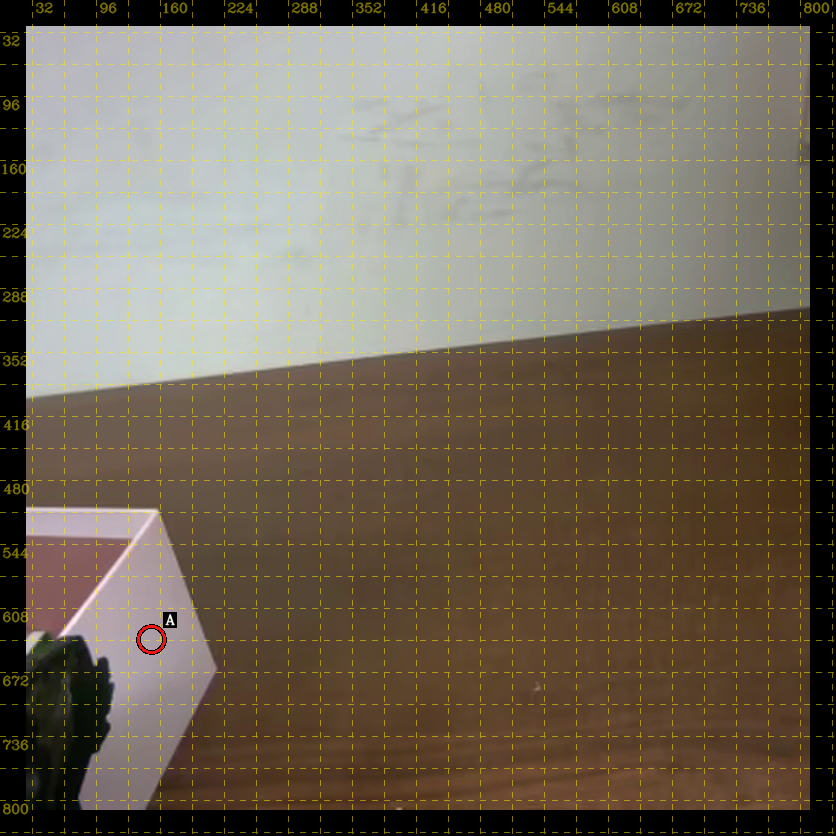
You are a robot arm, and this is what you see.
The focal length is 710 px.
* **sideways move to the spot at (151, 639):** Left by 4.4 in.
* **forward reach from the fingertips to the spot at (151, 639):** 5.6 in.
